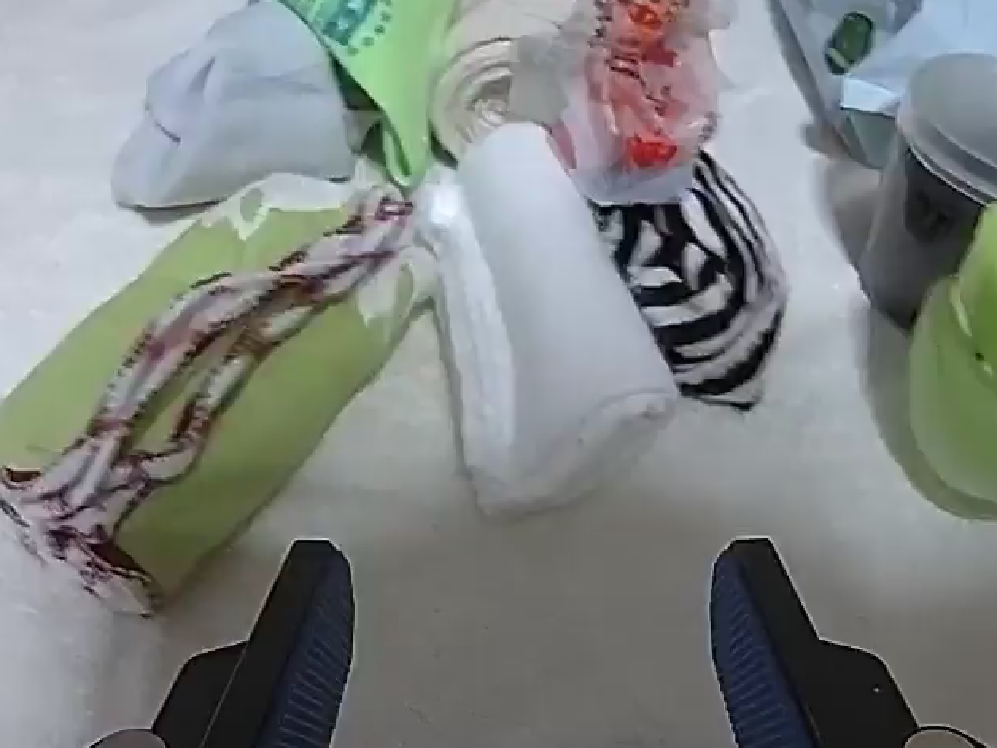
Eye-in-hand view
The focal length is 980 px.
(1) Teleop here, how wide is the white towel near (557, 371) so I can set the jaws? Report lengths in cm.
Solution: The white towel near (557, 371) measures 4.2 cm across.
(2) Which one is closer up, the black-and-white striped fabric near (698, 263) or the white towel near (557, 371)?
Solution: Of the black-and-white striped fabric near (698, 263) and the white towel near (557, 371), the lower depth value goes to the white towel.
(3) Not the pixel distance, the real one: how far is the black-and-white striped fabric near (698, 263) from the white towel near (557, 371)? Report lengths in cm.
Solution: The segment joining the black-and-white striped fabric near (698, 263) and the white towel near (557, 371) has a length of 5.3 cm.
